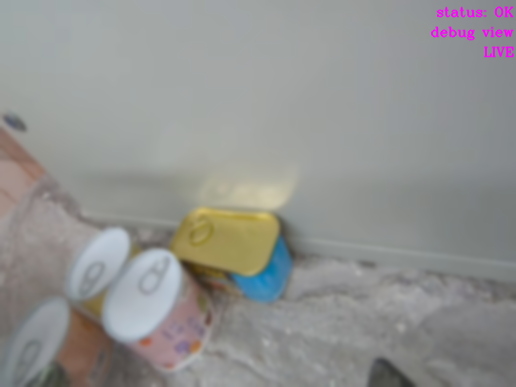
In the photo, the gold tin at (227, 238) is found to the right of the gripper.
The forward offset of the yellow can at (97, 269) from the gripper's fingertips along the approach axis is 18.0 centimeters.
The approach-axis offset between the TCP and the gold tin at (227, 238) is 16.1 centimeters.
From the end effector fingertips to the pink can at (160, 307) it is 14.8 centimeters.
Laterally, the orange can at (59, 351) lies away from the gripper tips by 12.3 centimeters left.
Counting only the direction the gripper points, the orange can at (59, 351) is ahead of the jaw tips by 11.5 centimeters.
